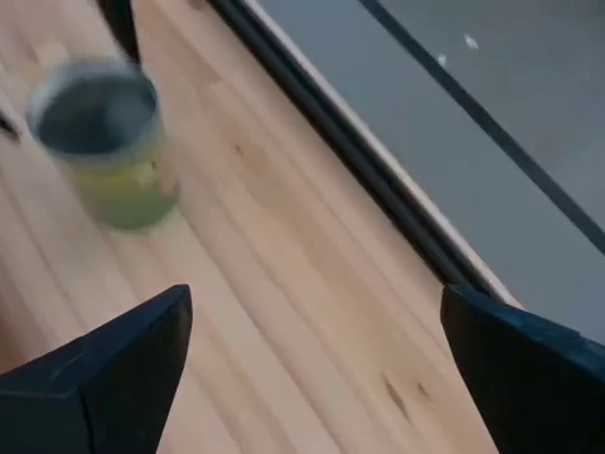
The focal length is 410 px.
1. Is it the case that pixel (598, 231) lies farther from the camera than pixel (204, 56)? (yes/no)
Yes.
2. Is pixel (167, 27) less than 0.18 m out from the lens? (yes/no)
No.
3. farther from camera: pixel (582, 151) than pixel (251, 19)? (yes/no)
Yes.
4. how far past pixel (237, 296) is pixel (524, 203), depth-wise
1.174 m.
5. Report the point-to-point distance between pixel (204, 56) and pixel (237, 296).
0.219 m.
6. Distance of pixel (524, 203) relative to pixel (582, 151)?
0.380 m.
